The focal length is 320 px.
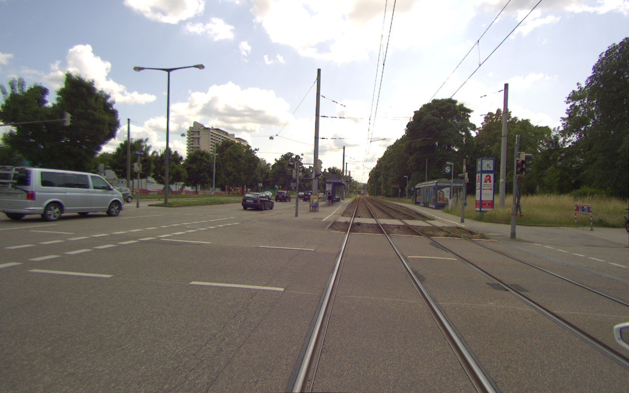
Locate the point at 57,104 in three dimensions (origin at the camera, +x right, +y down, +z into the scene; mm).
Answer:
(-25171, -8824, 31291)

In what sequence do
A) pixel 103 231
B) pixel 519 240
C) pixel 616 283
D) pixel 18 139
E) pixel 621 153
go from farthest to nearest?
pixel 621 153 > pixel 18 139 > pixel 519 240 > pixel 103 231 > pixel 616 283

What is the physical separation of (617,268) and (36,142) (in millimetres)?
40288

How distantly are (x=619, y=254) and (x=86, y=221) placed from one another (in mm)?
17010

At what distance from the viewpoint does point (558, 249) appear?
9419mm

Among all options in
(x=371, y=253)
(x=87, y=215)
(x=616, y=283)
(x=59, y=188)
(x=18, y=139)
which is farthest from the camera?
(x=18, y=139)

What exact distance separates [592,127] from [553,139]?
887 inches

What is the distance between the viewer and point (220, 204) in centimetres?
2810

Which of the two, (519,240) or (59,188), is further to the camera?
(59,188)

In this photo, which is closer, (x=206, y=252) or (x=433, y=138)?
(x=206, y=252)

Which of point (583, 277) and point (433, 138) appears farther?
point (433, 138)

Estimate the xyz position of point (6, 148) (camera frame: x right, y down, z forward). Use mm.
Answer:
(-32837, -5085, 34146)

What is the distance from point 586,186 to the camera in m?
42.3

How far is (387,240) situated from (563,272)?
15.6 feet

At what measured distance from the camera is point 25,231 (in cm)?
908

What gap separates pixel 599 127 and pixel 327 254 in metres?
42.4

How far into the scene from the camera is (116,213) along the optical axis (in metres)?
15.6

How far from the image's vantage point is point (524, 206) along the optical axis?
18.6 meters

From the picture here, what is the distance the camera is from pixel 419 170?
203 ft

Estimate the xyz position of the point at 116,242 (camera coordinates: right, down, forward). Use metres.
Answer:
(-4.89, 1.02, 7.86)

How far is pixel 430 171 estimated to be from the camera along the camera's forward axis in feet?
198

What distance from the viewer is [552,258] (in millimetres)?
8041

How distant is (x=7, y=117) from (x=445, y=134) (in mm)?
59292
